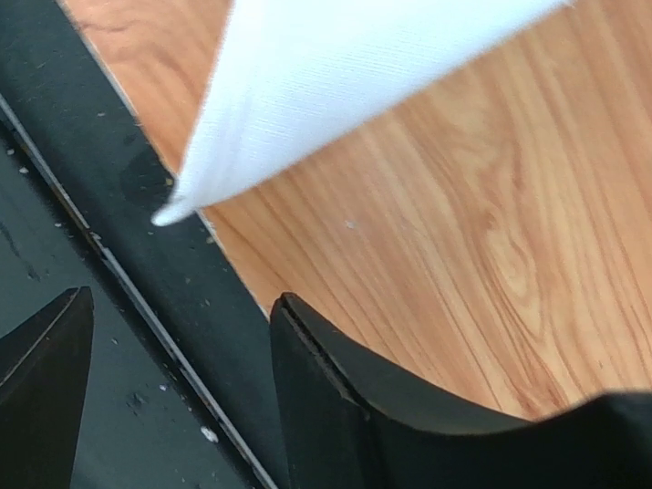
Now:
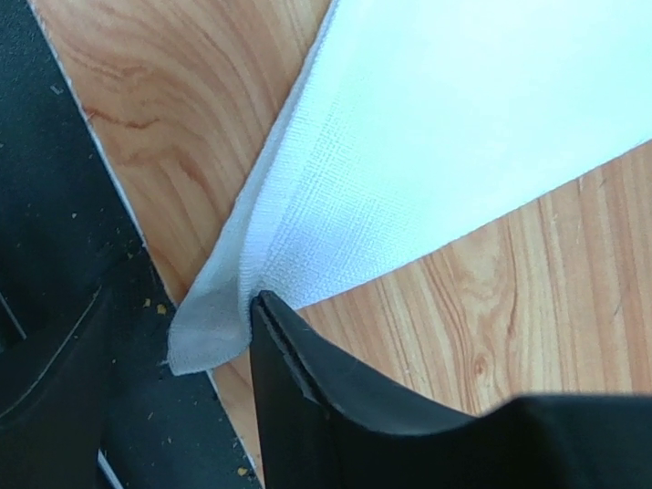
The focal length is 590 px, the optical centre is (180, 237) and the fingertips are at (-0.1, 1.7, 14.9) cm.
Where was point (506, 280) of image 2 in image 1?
[501, 131]
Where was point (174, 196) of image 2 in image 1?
[157, 83]
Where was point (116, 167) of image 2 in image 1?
[107, 64]
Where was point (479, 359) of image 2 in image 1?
[486, 215]
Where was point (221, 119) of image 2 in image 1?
[184, 15]
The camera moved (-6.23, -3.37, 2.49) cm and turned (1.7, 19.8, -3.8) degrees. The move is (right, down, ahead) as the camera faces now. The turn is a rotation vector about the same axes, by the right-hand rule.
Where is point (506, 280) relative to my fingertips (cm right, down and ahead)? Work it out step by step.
Match in image 1: (501, 131)
Lens distortion: small
Without the rotation = (501, 131) rotated by (-1.7, -19.8, 3.8) degrees = (275, 173)
Shift in x = 275 - 506 = -231 px
Pixels from centre = 275 - 180 = 95 px
Depth = (focal length * move right - pixels from centre * move ahead) / shift = (590 * (-6.23) - 95 * 2.49) / (-231) = (-3675.7 - 236.55) / (-231) = -3912.25 / (-231) = 16.9 cm
Right of the camera = (x - centre x) * depth / focal length = (506 - 180) * 16.9 / 590 = 9.3 cm
Down from the camera = (y - centre y) * depth / focal length = (280 - 237) * 16.9 / 590 = 1.2 cm
Offset = (right, down, depth) - fingertips = (9.3, 1.2, 16.9) - (-0.1, 1.7, 14.9) = (9.4, -0.5, 2.0) cm
Between the fingers? no
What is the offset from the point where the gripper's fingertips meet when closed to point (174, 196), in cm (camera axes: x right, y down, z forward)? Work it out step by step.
Match in image 1: (157, 83)
Lens distortion: small
Without the rotation = (157, 83) rotated by (-1.7, -19.8, 3.8) degrees = (-47, 83)
Shift in x = -47 - 174 = -221 px
Pixels from centre = -47 - 180 = -227 px
Depth = (focal length * move right - pixels from centre * move ahead) / shift = (590 * (-6.23) - (-227) * 2.49) / (-221) = (-3675.7 - (-565.23)) / (-221) = -3110.47 / (-221) = 14.1 cm
Right of the camera = (x - centre x) * depth / focal length = (174 - 180) * 14.1 / 590 = -0.1 cm
Down from the camera = (y - centre y) * depth / focal length = (196 - 237) * 14.1 / 590 = -1.0 cm
Offset = (right, down, depth) - fingertips = (-0.1, -1.0, 14.1) - (-0.1, 1.7, 14.9) = (0.0, -2.7, -0.8) cm
Between the fingers? no
